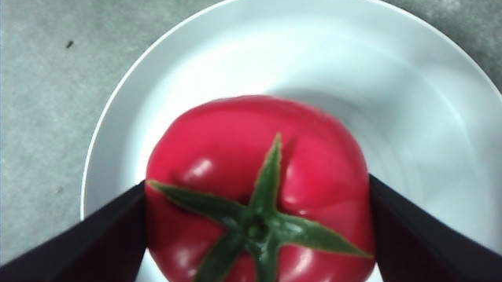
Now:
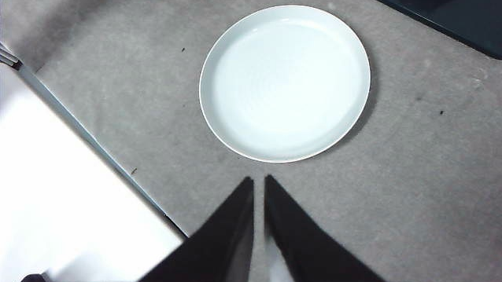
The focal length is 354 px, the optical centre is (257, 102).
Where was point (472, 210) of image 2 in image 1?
out of view
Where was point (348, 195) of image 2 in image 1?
out of view
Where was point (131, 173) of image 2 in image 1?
out of view
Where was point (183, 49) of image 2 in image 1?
[69, 46]
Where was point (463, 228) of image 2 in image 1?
out of view
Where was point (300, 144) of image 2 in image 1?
out of view
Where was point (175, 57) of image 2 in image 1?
[51, 63]
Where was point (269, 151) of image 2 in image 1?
out of view
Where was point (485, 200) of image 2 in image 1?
out of view
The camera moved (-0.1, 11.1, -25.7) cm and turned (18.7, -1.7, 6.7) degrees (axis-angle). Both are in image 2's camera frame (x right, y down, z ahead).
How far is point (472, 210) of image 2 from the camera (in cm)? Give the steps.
In image 1: out of view, so can't triangulate
Depth ≈ 31.1 cm
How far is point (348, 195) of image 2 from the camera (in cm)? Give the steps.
In image 1: out of view, so can't triangulate
Depth ≈ 34.0 cm
